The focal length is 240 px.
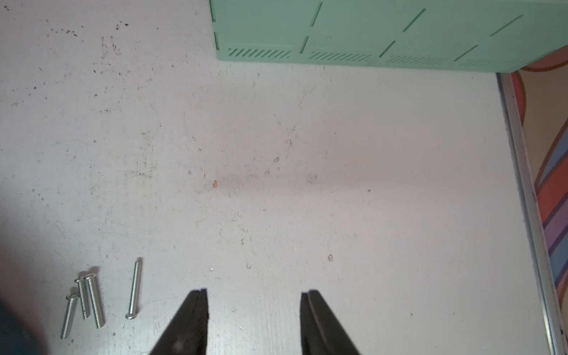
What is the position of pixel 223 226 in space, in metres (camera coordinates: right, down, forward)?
(-0.059, 0.042, 0.223)

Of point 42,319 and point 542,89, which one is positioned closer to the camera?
point 42,319

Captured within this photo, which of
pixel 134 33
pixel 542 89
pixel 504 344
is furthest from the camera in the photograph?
pixel 542 89

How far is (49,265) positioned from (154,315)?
0.327 ft

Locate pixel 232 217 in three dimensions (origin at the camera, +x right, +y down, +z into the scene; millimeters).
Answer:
(-51, 35, 225)

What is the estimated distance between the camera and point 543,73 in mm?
304

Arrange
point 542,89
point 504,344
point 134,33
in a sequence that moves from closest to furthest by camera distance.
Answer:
1. point 134,33
2. point 504,344
3. point 542,89

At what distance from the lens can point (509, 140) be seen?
29.3cm

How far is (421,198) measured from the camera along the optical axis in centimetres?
26.5

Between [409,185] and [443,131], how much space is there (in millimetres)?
71

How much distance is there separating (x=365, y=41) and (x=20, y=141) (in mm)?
329

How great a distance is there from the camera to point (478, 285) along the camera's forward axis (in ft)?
0.874

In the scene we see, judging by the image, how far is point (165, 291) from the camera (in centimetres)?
20.8

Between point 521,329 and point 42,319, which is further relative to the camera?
point 521,329

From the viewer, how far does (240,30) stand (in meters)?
0.200

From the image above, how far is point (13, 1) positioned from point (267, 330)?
38.8 cm

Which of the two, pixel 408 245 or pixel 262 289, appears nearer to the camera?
pixel 262 289

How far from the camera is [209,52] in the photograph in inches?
9.34

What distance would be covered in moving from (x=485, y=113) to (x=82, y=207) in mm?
426

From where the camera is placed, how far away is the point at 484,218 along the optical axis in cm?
27.6

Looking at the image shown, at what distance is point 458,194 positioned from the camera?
27.3 centimetres

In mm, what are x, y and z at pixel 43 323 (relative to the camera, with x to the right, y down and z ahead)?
(-204, 115, 186)

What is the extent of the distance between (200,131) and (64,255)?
0.157 meters
